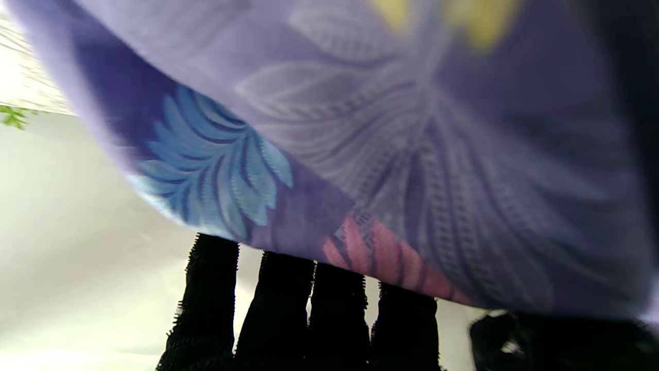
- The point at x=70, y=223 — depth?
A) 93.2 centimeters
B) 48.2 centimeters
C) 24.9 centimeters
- B
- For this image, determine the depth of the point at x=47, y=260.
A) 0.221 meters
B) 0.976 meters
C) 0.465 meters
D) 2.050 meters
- C
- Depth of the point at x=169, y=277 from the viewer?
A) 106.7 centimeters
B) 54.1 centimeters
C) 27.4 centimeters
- B
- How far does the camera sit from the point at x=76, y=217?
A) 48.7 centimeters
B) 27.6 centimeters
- A
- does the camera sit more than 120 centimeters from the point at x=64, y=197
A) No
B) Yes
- A
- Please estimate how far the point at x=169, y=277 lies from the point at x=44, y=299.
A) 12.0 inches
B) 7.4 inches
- B
